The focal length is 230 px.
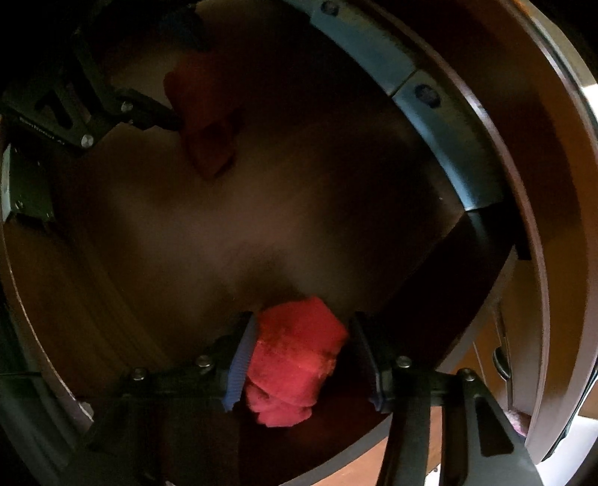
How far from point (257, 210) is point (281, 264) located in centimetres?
3.8

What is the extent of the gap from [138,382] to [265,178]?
0.13 metres

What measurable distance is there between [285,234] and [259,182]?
1.49 inches

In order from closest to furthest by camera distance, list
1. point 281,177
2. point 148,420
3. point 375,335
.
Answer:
point 148,420 < point 375,335 < point 281,177

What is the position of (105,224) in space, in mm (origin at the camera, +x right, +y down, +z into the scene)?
(-136, -22, 114)

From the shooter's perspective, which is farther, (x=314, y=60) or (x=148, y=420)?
(x=314, y=60)

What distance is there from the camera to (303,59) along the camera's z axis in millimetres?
146

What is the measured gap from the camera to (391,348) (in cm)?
8.3

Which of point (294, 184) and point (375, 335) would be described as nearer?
point (375, 335)

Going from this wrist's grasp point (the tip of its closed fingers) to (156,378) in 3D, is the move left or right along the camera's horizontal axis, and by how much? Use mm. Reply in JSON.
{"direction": "left", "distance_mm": 52}

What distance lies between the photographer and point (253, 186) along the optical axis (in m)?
0.14

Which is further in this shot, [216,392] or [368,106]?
[368,106]

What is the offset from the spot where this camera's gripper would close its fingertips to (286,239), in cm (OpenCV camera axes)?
(-1.1, -4.7, 1.7)

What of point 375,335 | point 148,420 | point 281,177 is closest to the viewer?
point 148,420

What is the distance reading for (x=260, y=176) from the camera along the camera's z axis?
0.14 m

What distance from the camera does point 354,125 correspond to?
157mm

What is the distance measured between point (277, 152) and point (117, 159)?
12.0 centimetres

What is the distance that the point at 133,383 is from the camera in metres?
0.05

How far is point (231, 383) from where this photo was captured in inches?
2.80

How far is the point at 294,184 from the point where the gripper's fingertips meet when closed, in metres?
0.09

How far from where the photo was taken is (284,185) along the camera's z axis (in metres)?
0.14

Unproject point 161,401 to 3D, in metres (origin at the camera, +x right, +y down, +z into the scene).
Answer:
(-0.045, 0.047, 0.052)

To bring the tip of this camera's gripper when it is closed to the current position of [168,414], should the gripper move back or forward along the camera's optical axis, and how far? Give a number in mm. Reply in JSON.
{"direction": "back", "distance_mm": 81}

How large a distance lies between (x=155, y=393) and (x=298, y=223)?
0.406 ft

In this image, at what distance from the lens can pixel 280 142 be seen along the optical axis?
0.14m

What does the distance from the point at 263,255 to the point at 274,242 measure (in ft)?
0.03

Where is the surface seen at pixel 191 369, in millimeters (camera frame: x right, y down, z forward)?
(-40, 41, 69)
